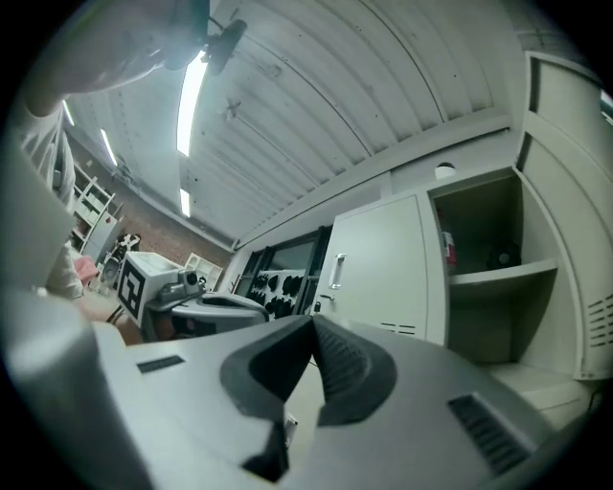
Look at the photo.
Is the distance from the camera to point 217,174 smaller than the distance from the camera to point 231,216? Answer: Yes.
What distance is point 329,232 from the camera at? Answer in a sentence. Answer: The distance from the camera to point 329,232 is 1.94 m.
Camera-wise, point 194,180 or point 262,126, which is closer? Answer in a sentence. Answer: Of point 194,180 and point 262,126, the shallower in depth is point 262,126.
Please give distance of point 217,174 from point 285,138. Answer in a sentence. Answer: Measured in 3D, the distance from point 217,174 to point 285,138 is 1.41 m.
How far is point 390,237 from where the picture was taken? Answer in a sentence. Answer: The estimated depth of point 390,237 from the camera is 0.33 m.
What's the z-distance of point 285,138 from the camera? Answer in a sentence. Answer: From where the picture was taken, point 285,138 is about 1.28 m away.
